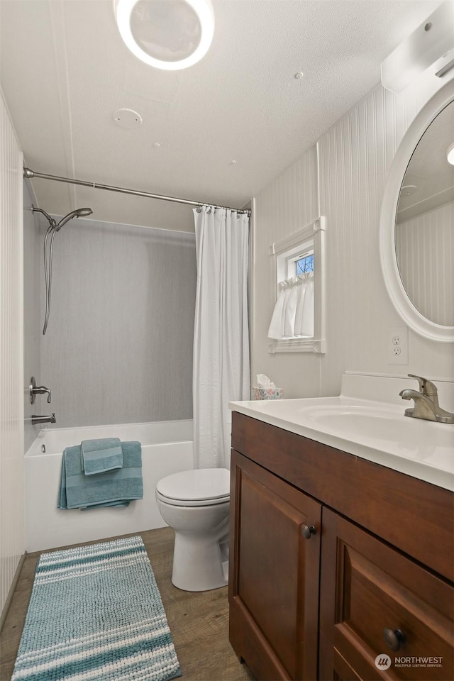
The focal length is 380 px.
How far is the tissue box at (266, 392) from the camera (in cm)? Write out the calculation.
Edge pixels: (252, 393), (283, 393)
Physical size ~ 17.1 cm
Size in pixels = 283 - 252 = 31 px
Depth = focal length * physical size / size in pixels = 380 * 17.1 / 31 = 209.6 cm
